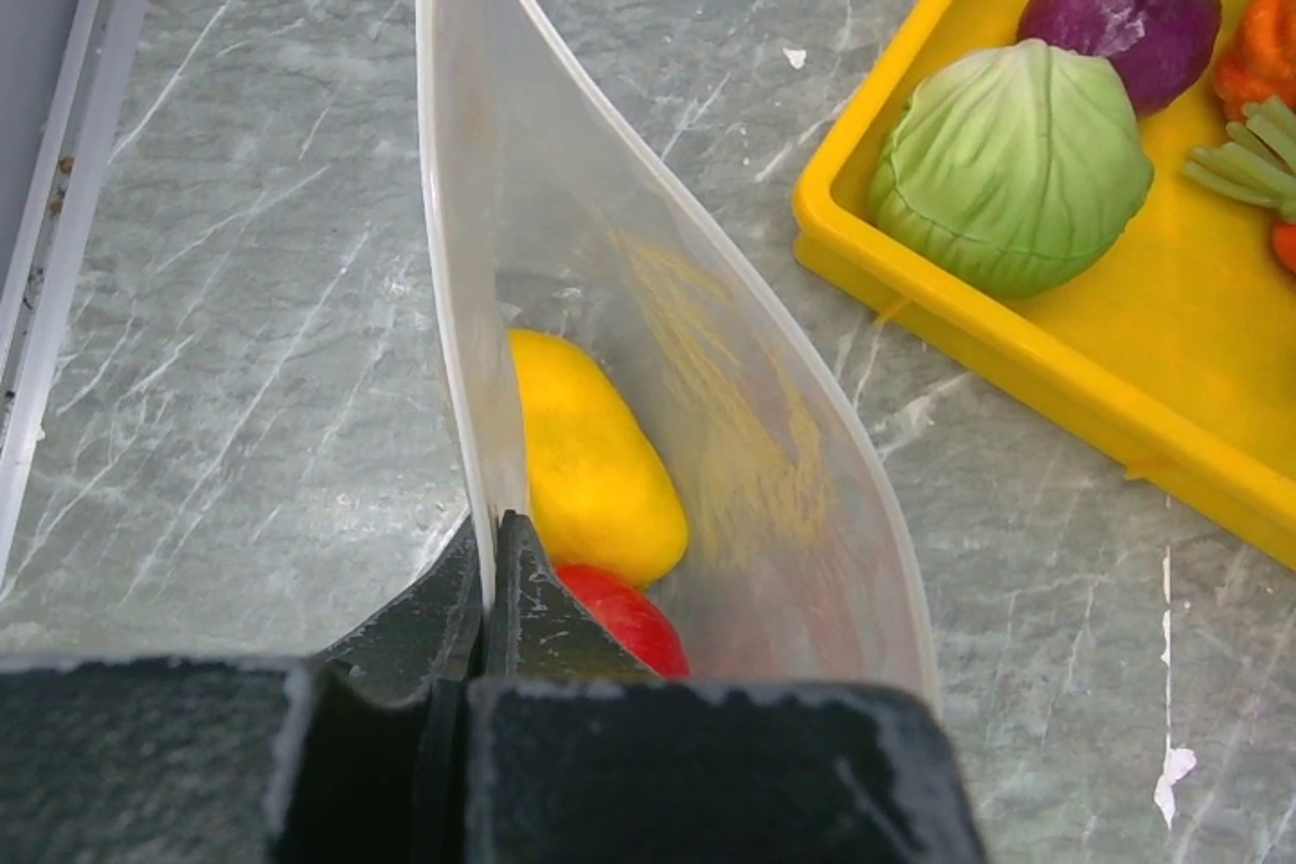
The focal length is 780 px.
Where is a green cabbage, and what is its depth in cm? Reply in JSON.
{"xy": [1012, 180], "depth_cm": 27.8}
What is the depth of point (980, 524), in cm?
33.8
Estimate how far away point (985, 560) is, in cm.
33.5
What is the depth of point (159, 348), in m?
0.35
